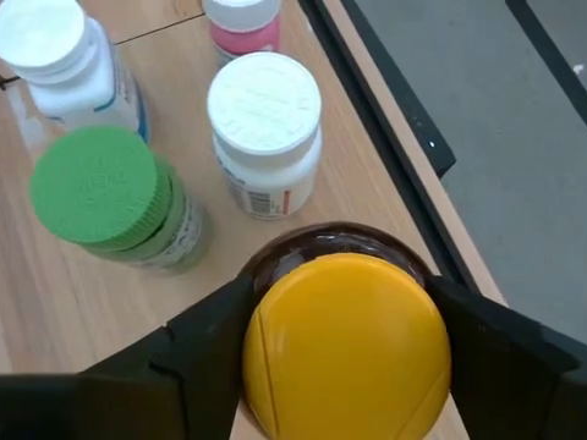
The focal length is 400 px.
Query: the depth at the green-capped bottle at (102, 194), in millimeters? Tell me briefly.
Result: From where the picture was taken, the green-capped bottle at (102, 194) is about 140mm away.
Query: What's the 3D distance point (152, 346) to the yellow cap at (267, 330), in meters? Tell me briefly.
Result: distance from point (152, 346) to the yellow cap at (267, 330) is roughly 0.024m
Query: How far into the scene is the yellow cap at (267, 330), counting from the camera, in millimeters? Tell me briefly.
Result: The yellow cap at (267, 330) appears at a camera distance of 83mm.
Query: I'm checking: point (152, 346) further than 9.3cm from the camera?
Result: No.
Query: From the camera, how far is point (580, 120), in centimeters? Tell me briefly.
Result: The camera sees point (580, 120) at a depth of 121.7cm.
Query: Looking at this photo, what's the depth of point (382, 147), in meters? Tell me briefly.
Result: Measured from the camera, point (382, 147) is 0.264m away.
